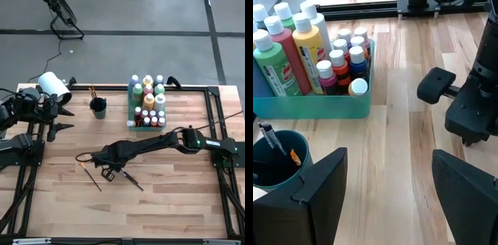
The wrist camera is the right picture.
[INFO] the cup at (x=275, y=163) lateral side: Left
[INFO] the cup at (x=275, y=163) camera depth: 0.30 metres
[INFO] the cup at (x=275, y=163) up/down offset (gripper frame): 0.10 metres down
